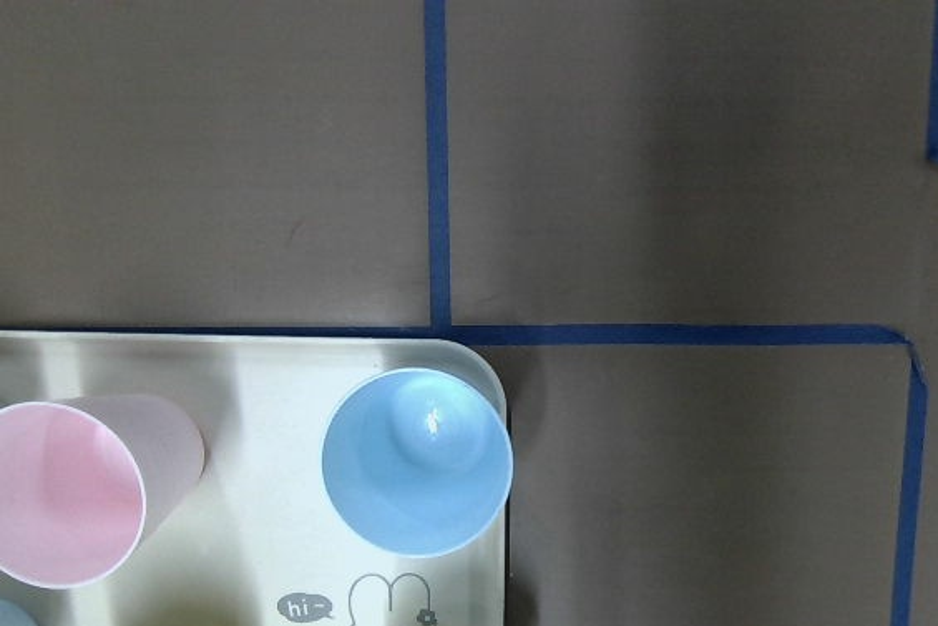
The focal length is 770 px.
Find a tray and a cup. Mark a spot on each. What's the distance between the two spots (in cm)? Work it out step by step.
Tray: at (256, 572), depth ~ 39.7 cm
Cup: at (97, 469), depth ~ 36.6 cm
Offset across the image ~ 8.6 cm
Depth offset = 39.7 - 36.6 = 3.1 cm
Distance = sqrt(offset across the image**2 + depth offset**2) = sqrt(8.6**2 + 3.1**2) = 9.1 cm
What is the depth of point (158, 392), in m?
0.380
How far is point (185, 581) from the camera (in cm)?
39.7
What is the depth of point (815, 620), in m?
0.406
